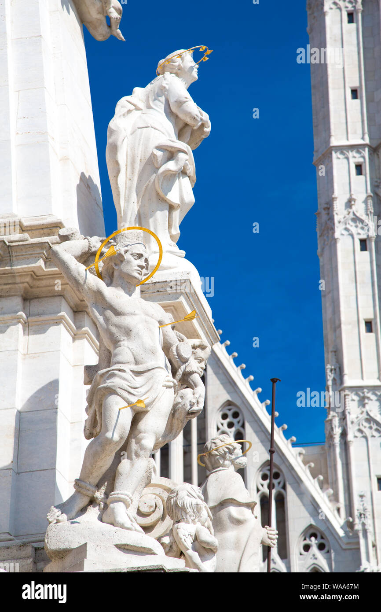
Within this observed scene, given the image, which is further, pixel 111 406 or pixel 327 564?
pixel 327 564

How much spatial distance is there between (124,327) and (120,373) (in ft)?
1.97

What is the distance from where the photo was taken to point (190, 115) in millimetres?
19922

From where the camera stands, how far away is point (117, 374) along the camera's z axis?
48.1 ft

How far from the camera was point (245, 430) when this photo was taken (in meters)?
73.1

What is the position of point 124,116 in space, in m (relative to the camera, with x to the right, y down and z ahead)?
(-0.55, -1.59, 19.77)

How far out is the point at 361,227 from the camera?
79.8 m

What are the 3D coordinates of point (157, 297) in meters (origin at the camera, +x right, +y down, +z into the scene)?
(-0.25, -0.06, 18.20)

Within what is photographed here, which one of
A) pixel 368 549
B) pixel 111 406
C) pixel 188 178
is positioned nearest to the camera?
pixel 111 406

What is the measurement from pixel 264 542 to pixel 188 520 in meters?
2.91

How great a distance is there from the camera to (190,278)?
18078 mm

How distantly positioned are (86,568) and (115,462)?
161cm

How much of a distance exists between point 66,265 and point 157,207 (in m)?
3.73

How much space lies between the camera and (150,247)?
61.5 ft

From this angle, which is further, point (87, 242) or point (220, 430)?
point (220, 430)

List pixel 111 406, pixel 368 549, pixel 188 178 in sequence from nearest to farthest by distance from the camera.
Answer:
pixel 111 406 → pixel 188 178 → pixel 368 549

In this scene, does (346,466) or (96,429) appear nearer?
(96,429)

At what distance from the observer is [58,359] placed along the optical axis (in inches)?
677

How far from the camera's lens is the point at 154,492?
16.2m

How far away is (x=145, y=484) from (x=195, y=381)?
4.08 ft

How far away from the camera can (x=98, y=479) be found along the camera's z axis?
48.0 feet

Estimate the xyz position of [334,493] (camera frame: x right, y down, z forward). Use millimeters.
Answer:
(4397, 5726, 71687)

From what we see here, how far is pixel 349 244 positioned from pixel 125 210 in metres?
60.7
